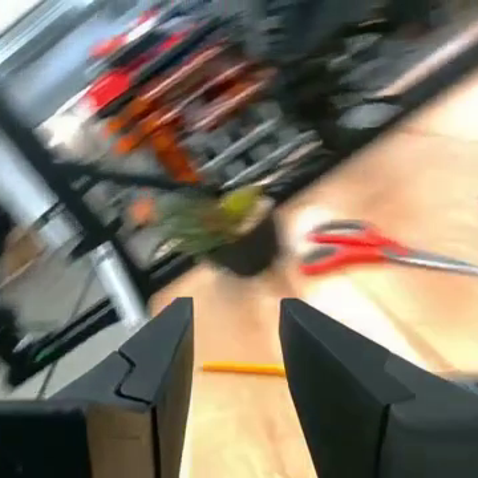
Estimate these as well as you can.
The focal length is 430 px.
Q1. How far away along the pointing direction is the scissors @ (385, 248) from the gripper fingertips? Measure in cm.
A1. around 25.2 centimetres

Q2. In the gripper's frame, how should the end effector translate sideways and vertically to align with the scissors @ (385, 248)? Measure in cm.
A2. right by 15.6 centimetres / down by 8.3 centimetres

